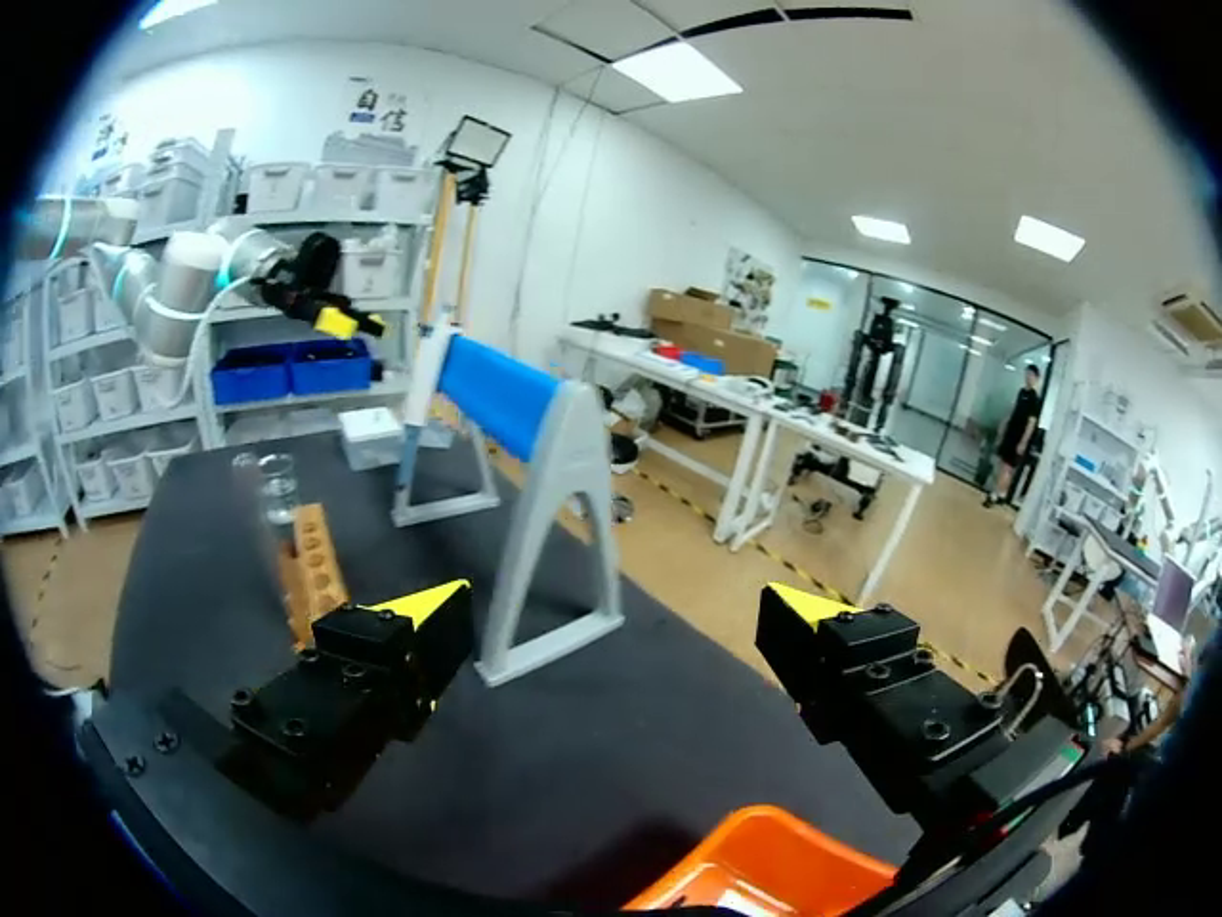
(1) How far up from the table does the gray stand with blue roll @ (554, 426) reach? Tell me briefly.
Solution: The gray stand with blue roll @ (554, 426) stands 26.0 cm high.
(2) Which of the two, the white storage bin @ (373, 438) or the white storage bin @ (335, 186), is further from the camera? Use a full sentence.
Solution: Of the white storage bin @ (373, 438) and the white storage bin @ (335, 186), the camera is farther from the white storage bin @ (335, 186).
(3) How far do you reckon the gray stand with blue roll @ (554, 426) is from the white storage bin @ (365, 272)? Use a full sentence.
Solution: The vector from the gray stand with blue roll @ (554, 426) to the white storage bin @ (365, 272) has a length of 174.4 cm.
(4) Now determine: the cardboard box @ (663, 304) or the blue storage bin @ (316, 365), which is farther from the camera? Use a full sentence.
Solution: In this photo, of the cardboard box @ (663, 304) and the blue storage bin @ (316, 365), the more distant one is the cardboard box.
